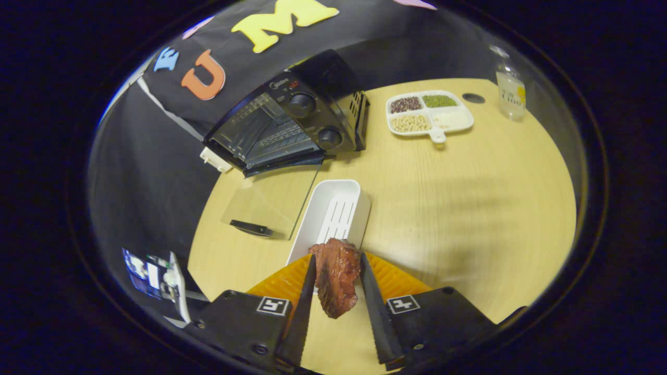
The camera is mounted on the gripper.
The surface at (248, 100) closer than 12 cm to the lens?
No
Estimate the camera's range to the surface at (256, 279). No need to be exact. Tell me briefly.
25 cm or so.
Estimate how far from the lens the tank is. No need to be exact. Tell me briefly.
I can't tell, because I don't see any tank.
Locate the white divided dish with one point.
(430, 114)
